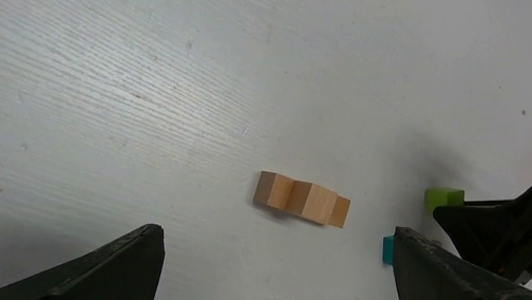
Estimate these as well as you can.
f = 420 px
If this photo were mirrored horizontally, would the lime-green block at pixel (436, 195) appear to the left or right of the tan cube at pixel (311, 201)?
left
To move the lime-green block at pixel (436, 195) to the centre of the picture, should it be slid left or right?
left
